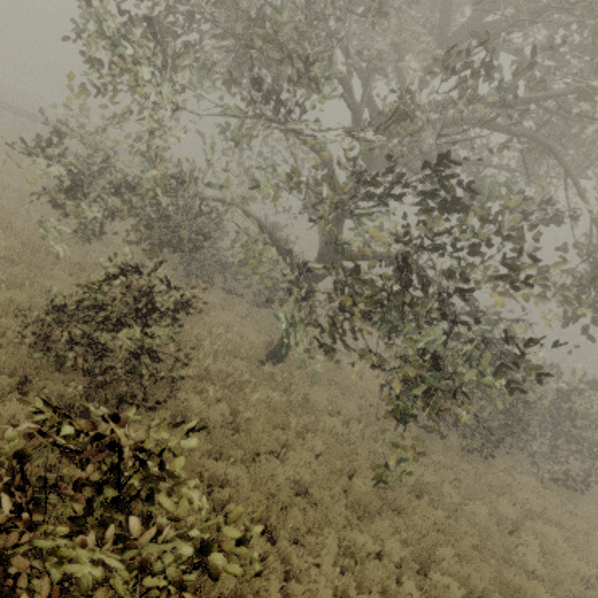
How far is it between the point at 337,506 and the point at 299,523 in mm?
693

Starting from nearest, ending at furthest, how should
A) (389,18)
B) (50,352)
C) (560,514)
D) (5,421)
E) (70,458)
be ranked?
1. (70,458)
2. (5,421)
3. (50,352)
4. (389,18)
5. (560,514)

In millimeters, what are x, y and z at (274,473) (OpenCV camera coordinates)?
(-447, 3078, 8779)

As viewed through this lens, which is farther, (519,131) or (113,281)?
(519,131)

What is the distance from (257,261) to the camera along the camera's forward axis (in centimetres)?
1034

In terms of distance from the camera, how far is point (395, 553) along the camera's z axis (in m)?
8.63

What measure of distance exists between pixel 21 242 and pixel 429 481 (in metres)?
12.2

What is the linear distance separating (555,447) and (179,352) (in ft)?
46.3

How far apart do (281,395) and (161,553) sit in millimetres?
8698

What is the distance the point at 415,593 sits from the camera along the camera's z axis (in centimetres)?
753

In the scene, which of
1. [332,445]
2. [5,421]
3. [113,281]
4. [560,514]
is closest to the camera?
[5,421]

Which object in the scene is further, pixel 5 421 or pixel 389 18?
pixel 389 18

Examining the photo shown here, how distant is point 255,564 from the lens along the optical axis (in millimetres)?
3695

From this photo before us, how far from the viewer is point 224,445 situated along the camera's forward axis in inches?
356

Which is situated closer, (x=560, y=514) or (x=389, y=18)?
(x=389, y=18)

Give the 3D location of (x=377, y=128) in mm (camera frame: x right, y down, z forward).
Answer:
(1172, -2587, 8403)

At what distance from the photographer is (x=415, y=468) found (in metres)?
11.7

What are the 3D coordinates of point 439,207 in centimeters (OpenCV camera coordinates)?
(186, -120, 736)

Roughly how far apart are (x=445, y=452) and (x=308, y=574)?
26.6 ft

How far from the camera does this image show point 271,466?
28.5 ft

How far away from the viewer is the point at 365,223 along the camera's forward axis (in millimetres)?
8736

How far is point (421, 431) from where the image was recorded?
14.4 meters
